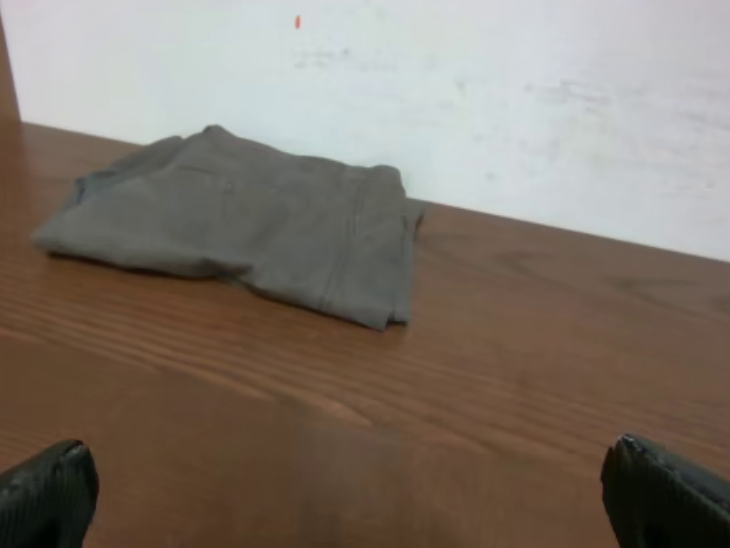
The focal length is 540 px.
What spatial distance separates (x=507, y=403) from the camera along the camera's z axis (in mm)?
354

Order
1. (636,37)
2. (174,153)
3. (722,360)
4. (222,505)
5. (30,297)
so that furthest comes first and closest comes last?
(174,153)
(636,37)
(722,360)
(30,297)
(222,505)

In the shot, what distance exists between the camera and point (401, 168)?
58.6cm

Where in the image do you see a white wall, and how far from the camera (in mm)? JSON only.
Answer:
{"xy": [513, 76], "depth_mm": 524}

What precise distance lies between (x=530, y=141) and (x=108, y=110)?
1.541 ft

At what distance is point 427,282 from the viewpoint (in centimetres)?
46.7

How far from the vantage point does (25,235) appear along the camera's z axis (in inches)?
17.42

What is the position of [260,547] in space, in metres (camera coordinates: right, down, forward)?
(-0.049, 0.128, 0.250)

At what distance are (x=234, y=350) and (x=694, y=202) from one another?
1.590ft

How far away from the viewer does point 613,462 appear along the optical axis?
0.306ft

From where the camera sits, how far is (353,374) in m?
0.356

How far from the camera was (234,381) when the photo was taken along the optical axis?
0.337m

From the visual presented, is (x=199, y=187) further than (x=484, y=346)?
Yes

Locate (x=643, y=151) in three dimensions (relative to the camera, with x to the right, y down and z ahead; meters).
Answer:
(0.276, -0.122, 0.539)

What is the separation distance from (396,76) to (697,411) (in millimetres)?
391

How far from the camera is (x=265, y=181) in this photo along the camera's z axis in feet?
1.736

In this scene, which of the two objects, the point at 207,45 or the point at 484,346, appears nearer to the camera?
the point at 484,346

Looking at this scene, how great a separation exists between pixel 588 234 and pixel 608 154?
0.089 m
